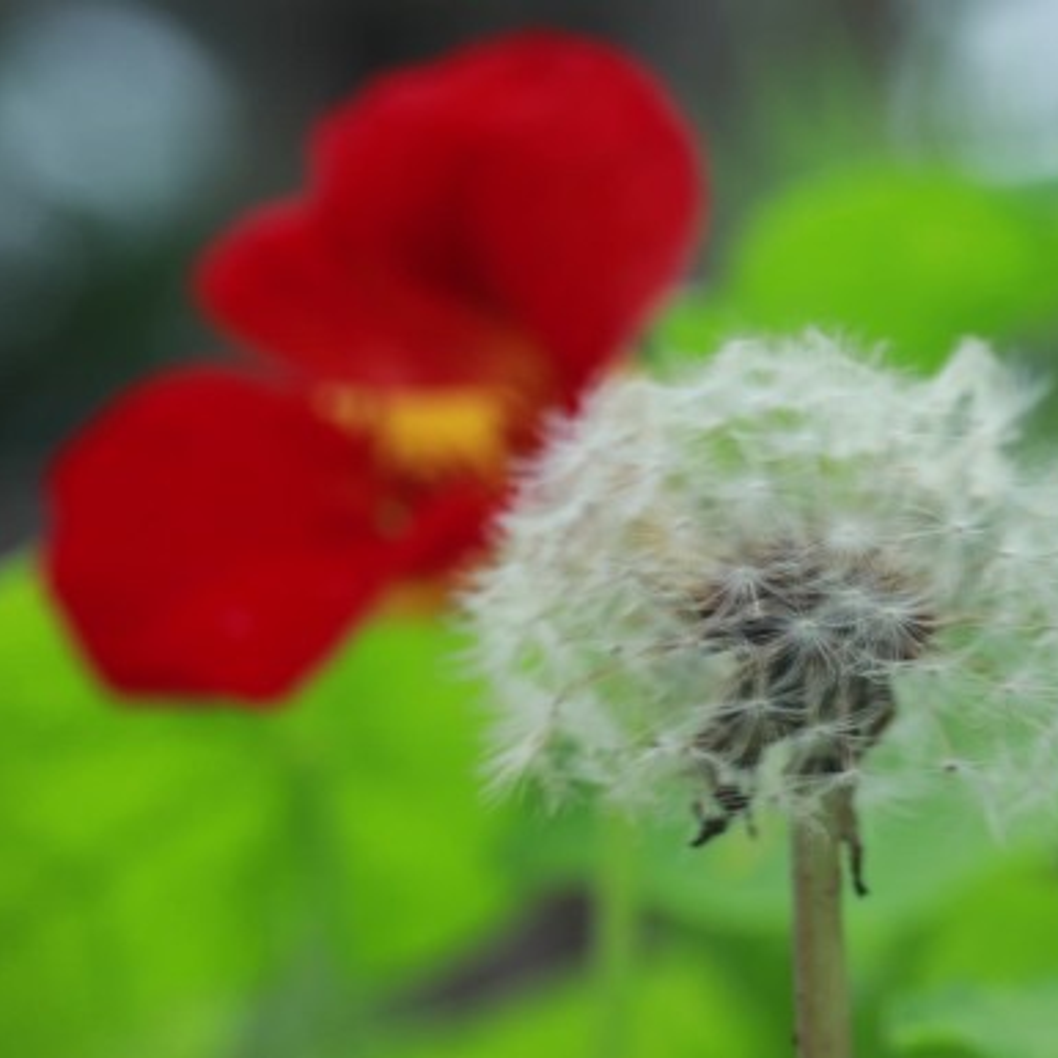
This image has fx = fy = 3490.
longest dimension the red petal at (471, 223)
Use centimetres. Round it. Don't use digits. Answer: Four centimetres
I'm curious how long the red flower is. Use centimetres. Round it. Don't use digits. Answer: Six centimetres
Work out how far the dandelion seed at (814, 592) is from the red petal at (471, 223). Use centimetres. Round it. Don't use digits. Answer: Nine centimetres
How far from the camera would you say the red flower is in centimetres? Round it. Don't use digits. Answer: Twenty-eight centimetres
